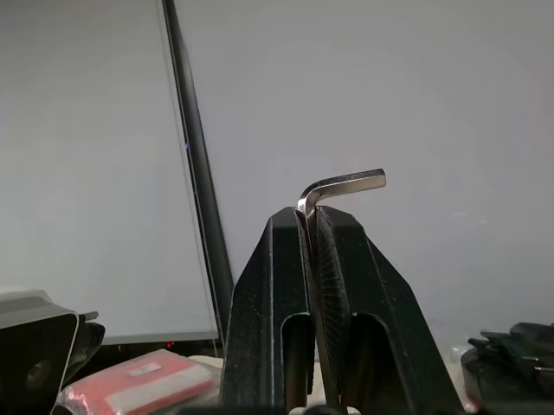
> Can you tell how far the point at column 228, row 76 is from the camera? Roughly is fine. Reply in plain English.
831 millimetres from the camera.
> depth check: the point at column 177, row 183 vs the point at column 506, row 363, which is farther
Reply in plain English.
Probably the point at column 177, row 183.
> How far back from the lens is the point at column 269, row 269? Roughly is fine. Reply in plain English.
Depth: 68 millimetres.
